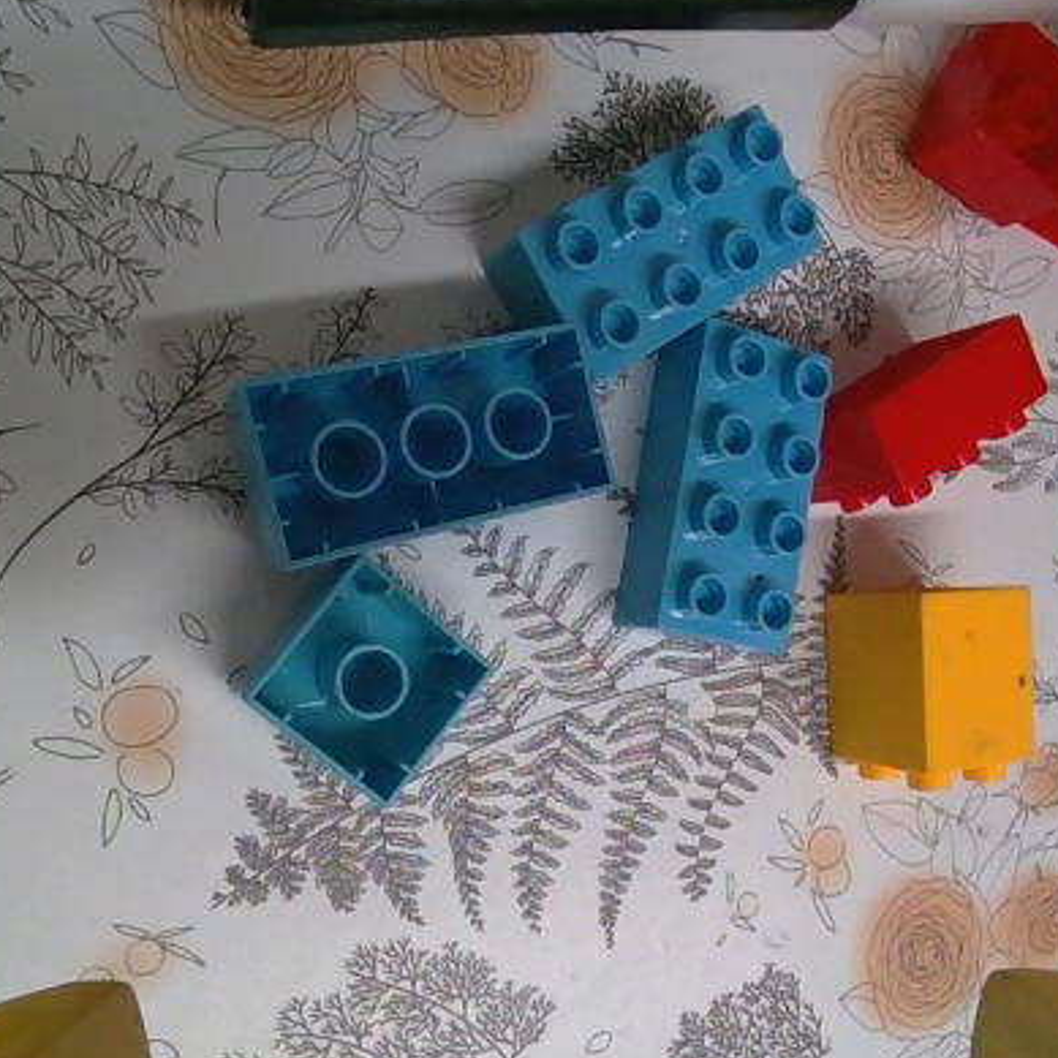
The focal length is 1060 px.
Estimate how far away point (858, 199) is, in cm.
24.8
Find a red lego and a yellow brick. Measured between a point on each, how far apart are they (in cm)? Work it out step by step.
Red lego: at (1010, 110), depth ≈ 23.7 cm
Yellow brick: at (931, 686), depth ≈ 22.0 cm
Difference across the image ≈ 13.1 cm
Depth difference = 23.7 - 22.0 = 1.7 cm
Distance = sqrt(difference across the image^2 + depth difference^2) = sqrt(13.1^2 + 1.7^2) = 13.2 cm
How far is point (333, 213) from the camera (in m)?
0.20
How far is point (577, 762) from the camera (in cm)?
22.3
